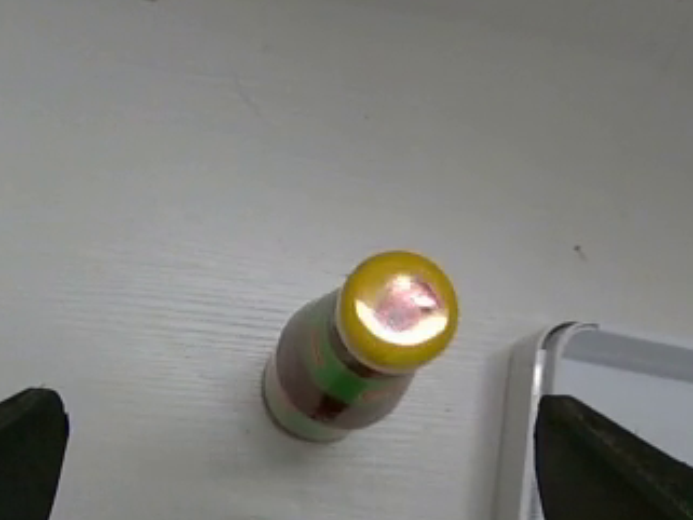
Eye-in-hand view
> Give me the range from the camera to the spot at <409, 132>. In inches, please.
18.0
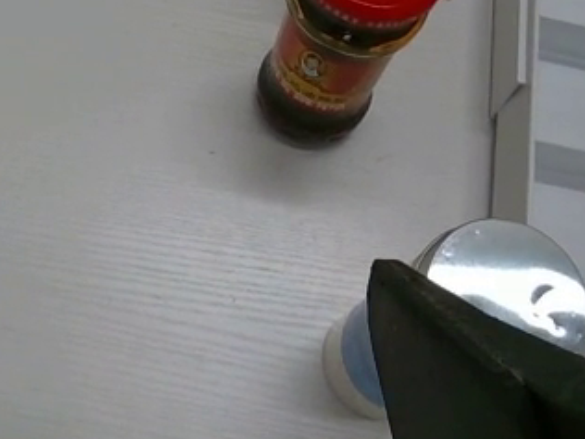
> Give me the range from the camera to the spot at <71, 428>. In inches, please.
13.8
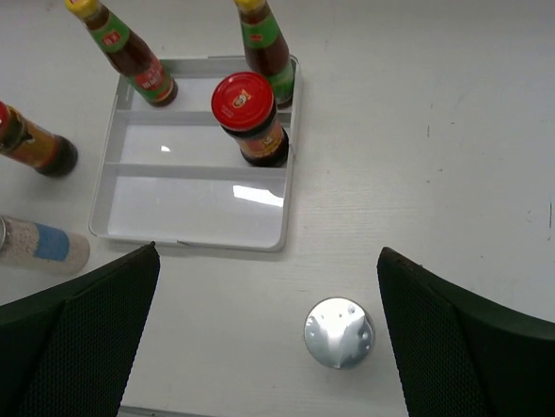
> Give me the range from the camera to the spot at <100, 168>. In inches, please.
20.5
